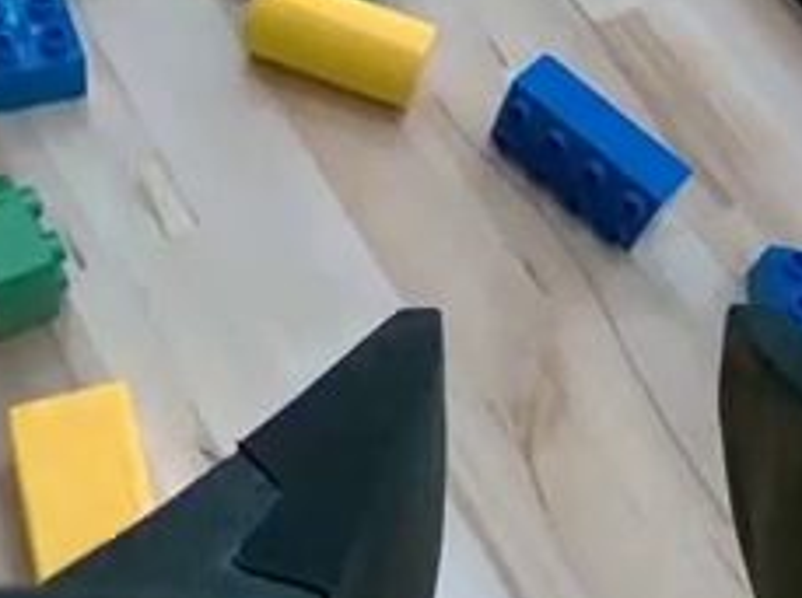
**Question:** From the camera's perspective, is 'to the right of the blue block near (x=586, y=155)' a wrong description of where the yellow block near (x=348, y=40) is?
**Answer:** yes

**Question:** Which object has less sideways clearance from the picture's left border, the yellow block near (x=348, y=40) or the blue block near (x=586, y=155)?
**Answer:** the yellow block

